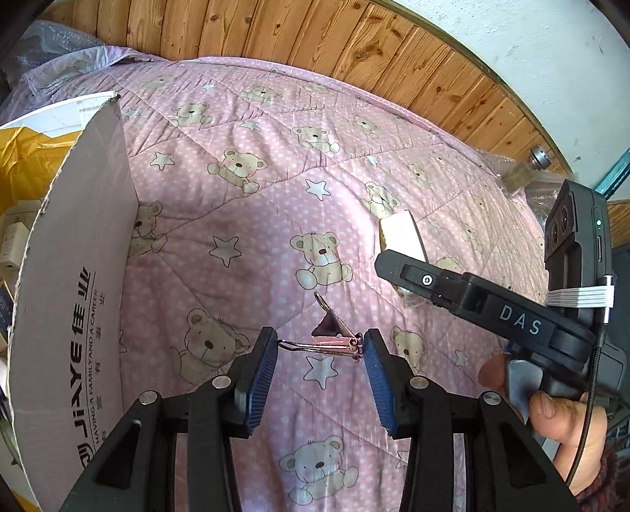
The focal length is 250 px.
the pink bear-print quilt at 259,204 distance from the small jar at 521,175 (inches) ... 27.1
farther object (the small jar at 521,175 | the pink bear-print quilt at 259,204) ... small jar
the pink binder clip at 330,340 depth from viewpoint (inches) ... 4.9
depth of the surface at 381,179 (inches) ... 12.6
